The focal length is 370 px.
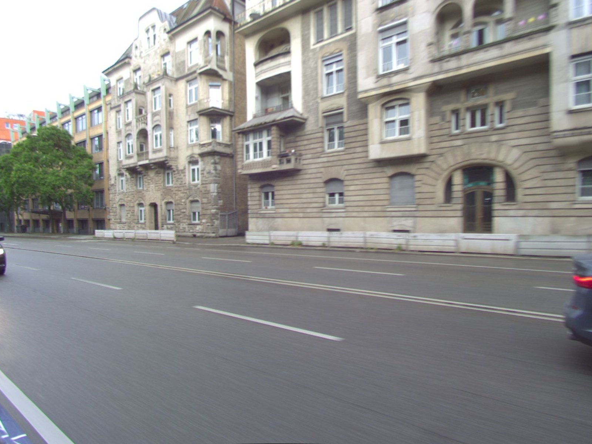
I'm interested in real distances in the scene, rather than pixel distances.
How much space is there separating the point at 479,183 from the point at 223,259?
12.4m

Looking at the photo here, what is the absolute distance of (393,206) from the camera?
19.9 metres

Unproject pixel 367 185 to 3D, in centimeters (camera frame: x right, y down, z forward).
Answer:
(399, -198, 2092)

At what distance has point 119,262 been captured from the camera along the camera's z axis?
14134 mm

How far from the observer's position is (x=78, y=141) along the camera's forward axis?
5832 centimetres

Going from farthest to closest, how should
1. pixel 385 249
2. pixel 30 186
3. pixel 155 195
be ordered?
pixel 30 186, pixel 155 195, pixel 385 249

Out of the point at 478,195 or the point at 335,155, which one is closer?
the point at 478,195

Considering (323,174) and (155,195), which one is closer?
(323,174)

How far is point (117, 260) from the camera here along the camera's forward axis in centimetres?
1531

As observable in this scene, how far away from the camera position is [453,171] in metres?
18.2

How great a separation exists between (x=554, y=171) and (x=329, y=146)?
37.7 feet

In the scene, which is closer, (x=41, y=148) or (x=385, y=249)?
(x=385, y=249)

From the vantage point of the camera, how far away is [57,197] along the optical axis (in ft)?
146

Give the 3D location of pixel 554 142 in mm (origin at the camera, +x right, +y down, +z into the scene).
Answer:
(10562, -3162, 15543)

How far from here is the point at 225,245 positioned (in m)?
24.4

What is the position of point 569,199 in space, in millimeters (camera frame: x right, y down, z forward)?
(11014, -858, 15338)

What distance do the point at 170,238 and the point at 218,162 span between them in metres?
7.06

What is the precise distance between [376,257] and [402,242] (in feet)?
9.05

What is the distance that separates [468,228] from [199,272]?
44.0ft

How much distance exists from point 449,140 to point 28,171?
48138 millimetres

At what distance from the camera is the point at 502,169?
1693 cm

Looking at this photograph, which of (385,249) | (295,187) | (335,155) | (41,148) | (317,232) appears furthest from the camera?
(41,148)

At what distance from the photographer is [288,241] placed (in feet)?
69.5
